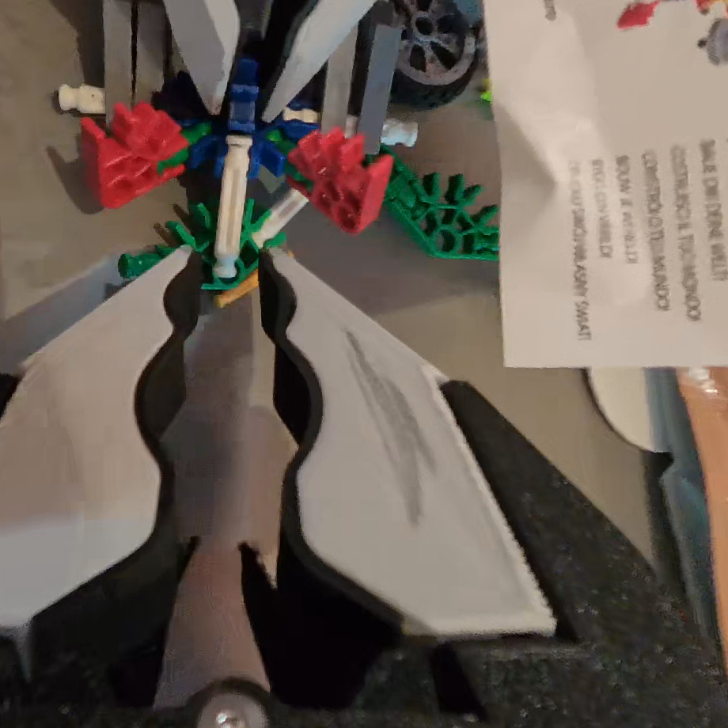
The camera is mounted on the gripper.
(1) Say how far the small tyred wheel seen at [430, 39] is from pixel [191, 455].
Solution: Looks like 146 mm.
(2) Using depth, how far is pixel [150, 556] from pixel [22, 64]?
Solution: Estimated: 135 mm.
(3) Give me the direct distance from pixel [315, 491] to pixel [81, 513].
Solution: Around 28 mm.
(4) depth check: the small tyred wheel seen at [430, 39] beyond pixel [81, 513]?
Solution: Yes.
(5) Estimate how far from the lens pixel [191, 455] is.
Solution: It's roughly 157 mm from the lens.
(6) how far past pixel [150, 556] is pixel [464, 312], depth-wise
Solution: Something like 139 mm.
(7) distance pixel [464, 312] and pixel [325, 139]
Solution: Somewhere around 88 mm.
